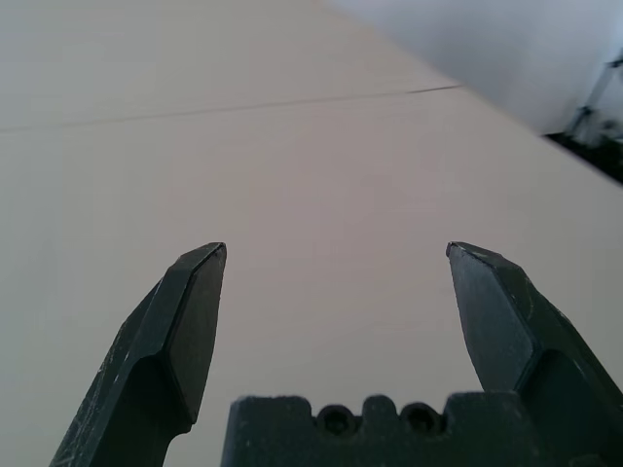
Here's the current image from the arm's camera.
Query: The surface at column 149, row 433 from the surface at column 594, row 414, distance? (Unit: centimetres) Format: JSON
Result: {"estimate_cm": 8.0}
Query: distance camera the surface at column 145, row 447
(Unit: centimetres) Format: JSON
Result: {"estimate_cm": 6.9}
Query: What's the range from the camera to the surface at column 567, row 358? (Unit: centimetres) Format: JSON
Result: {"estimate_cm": 7.3}
